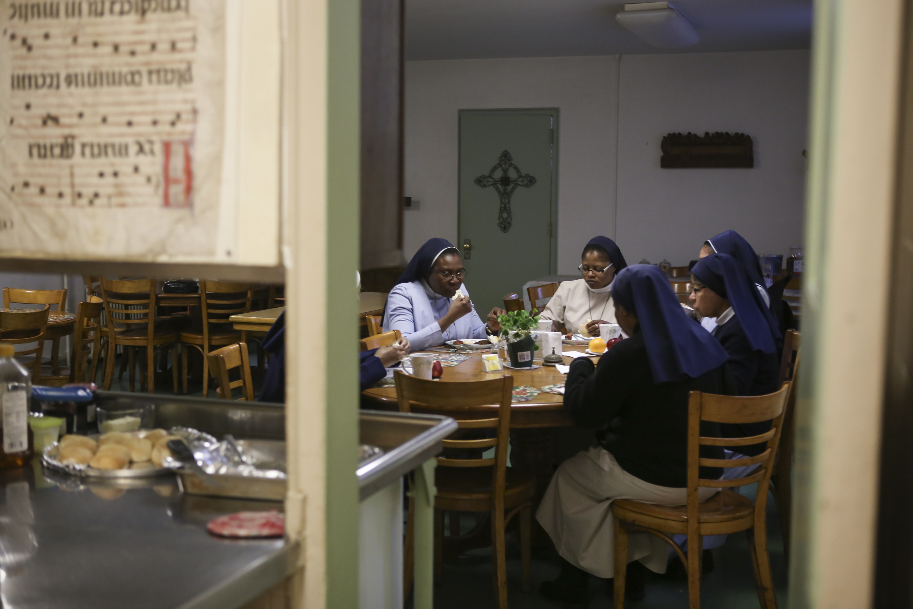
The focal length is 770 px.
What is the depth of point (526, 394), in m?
2.830
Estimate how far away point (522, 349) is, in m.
3.285
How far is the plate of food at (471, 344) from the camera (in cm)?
393.2
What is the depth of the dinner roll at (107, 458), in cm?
143.3
